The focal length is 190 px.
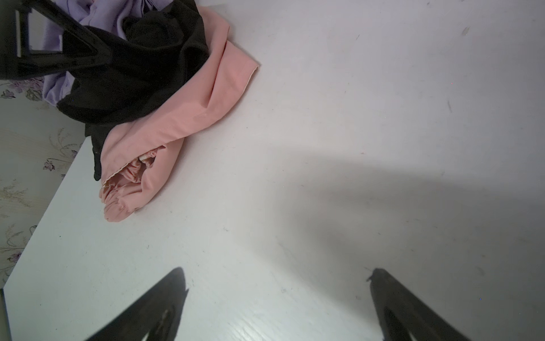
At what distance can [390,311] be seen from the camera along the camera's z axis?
7.7 centimetres

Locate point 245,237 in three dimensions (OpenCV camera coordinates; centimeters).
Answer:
(-2.9, 6.0, 17.8)

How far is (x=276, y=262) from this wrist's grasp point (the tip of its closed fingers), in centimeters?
6.8

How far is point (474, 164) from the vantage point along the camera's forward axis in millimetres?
122

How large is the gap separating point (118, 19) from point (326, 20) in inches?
12.99

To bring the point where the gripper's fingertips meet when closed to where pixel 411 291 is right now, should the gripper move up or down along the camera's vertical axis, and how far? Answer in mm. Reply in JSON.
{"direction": "down", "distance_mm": 20}

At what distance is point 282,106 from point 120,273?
27.6 cm

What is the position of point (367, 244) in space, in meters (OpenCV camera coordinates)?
(0.064, 0.050, 0.135)

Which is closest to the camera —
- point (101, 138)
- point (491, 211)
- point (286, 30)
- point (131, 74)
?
point (491, 211)

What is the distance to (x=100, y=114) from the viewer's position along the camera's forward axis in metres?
0.231

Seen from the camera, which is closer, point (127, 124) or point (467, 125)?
point (467, 125)

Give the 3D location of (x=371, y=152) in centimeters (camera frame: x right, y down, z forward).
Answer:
(7.6, -1.2, 15.3)

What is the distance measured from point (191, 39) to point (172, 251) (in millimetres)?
233

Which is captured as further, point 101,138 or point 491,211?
point 101,138

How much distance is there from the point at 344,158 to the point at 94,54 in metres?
0.250

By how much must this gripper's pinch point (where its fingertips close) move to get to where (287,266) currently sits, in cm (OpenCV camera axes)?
(1.1, 2.3, 5.9)

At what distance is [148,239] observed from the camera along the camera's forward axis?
9.25 inches

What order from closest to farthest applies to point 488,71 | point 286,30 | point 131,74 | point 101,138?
point 488,71 → point 131,74 → point 286,30 → point 101,138

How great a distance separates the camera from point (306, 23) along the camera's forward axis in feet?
0.757

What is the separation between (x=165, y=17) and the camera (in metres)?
0.271

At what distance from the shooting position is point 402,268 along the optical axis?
0.402ft

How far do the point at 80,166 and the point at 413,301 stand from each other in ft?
1.862

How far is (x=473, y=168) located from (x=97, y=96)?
0.348m

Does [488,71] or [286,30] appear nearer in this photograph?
[488,71]

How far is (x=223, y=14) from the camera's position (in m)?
0.327

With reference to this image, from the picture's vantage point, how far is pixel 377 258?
130 mm

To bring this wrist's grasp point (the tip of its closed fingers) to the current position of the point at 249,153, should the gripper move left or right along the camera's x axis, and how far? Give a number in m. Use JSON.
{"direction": "left", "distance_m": 0.027}
